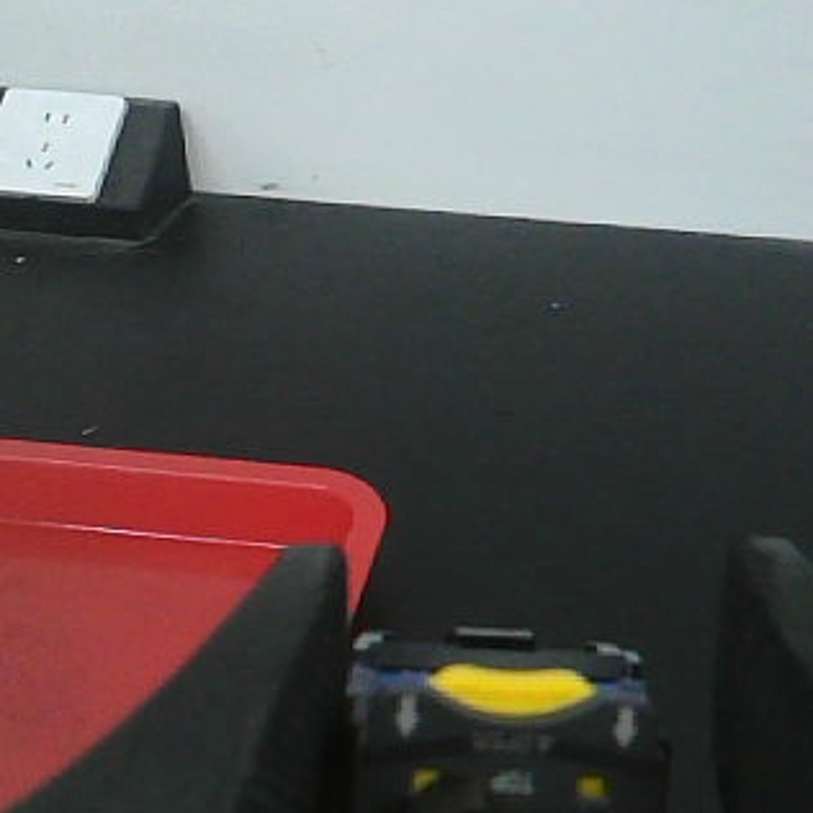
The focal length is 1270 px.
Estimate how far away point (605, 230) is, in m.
0.90
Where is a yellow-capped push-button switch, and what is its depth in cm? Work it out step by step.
Location: (502, 693)
Opposite edges: (435, 687), (589, 695)
Size in the image = √((589 − 435)² + (695 − 687)²) = 154 px
Real size ≈ 1.3 cm
Distance from the camera = focal length × real size ÷ size in the image = 1270 × 1.3 ÷ 154 = 10.7 cm
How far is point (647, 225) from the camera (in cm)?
90.9
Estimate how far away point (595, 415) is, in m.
0.69
